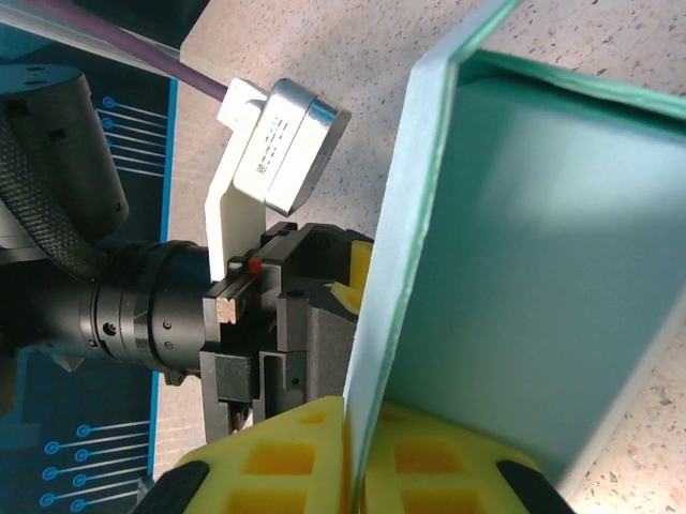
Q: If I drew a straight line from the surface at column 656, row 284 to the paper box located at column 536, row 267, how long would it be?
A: ~0.7 in
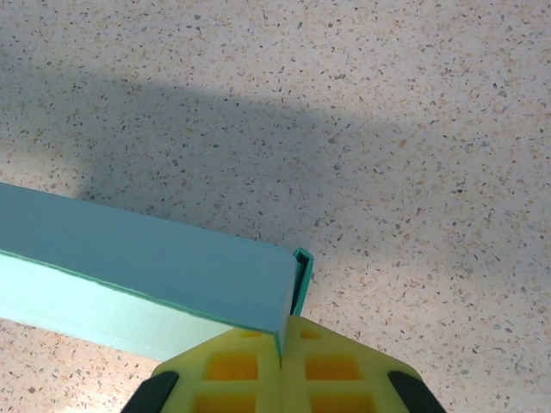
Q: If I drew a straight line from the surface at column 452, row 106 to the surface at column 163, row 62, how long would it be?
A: ~7.6 in
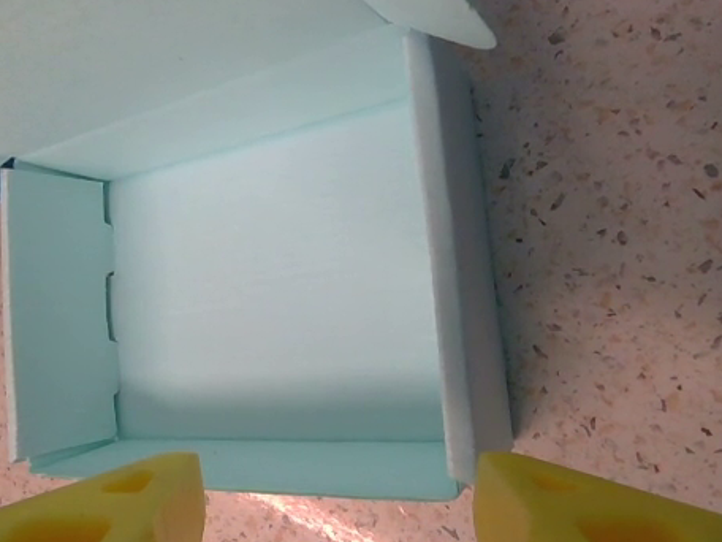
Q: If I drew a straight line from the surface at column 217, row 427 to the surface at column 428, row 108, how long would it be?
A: ~5.1 in
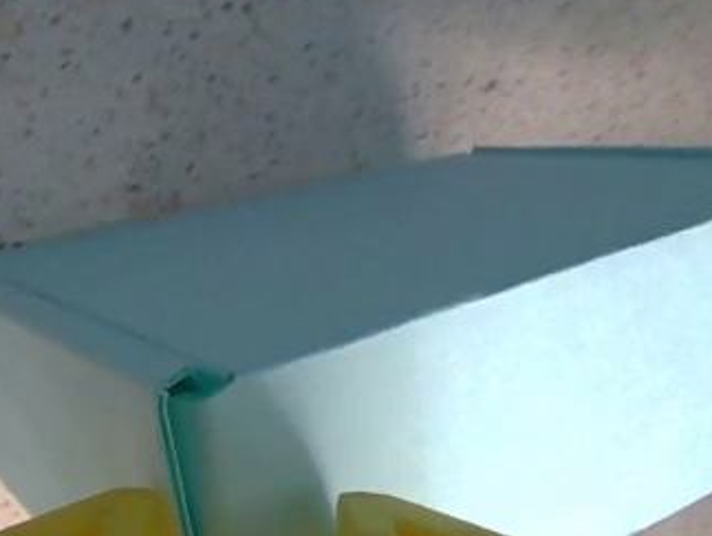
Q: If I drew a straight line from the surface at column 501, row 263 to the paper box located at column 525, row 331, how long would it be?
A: ~0.5 in
